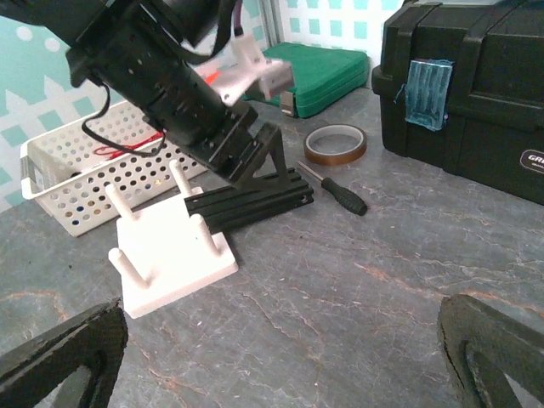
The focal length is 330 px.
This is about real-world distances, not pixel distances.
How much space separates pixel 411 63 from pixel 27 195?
466mm

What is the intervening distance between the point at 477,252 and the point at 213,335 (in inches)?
10.35

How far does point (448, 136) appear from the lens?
1.212 feet

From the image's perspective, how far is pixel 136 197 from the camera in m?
0.47

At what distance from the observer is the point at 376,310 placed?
0.959 ft

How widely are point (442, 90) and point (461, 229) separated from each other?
0.473 feet

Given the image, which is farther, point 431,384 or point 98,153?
point 98,153

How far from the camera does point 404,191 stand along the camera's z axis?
0.40 metres

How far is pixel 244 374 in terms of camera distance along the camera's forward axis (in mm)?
273

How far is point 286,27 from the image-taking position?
0.75 meters

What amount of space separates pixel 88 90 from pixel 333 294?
1.834 feet

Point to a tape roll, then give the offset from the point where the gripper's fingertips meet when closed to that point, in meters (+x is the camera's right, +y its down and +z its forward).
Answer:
(336, 144), offset (0.100, -0.120, 0.405)

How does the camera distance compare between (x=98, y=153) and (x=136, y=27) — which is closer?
(x=136, y=27)

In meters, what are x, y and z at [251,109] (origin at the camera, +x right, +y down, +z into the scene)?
(-0.016, -0.083, 0.292)

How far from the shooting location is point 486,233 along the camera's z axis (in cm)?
33.0

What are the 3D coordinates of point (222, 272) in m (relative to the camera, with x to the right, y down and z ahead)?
(-0.050, 0.073, 0.348)

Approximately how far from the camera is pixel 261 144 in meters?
0.30

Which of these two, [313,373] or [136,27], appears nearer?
[136,27]
